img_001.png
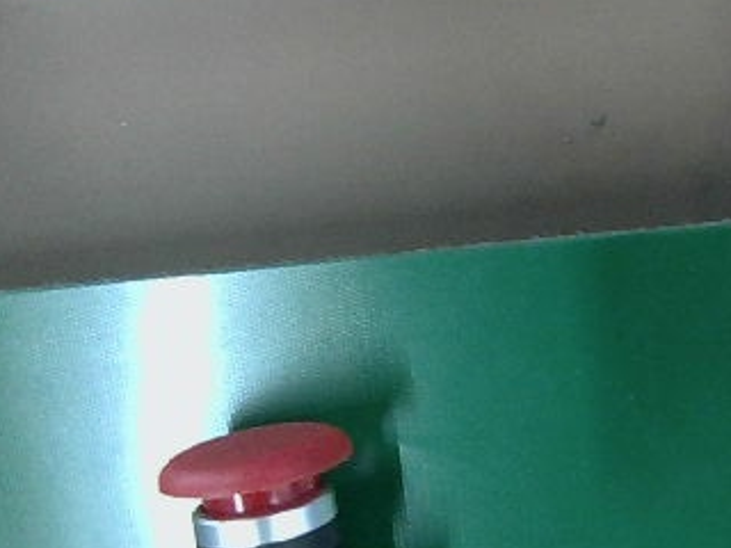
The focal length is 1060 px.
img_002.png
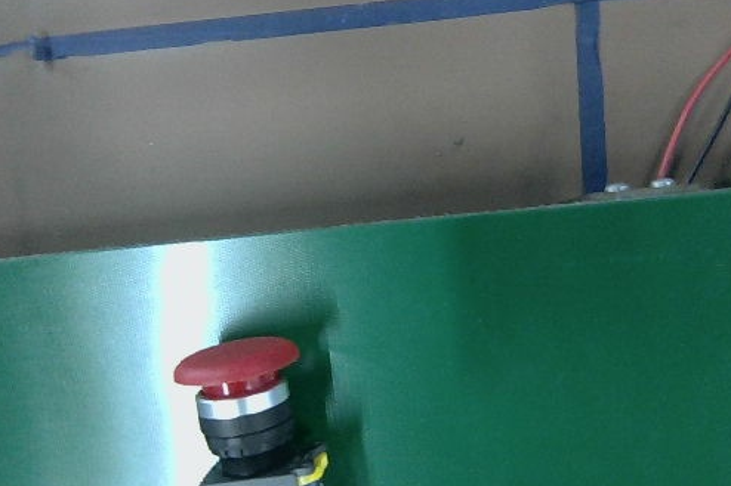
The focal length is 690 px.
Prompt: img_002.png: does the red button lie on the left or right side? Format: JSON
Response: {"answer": "left"}

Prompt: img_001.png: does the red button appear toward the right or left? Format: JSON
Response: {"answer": "left"}

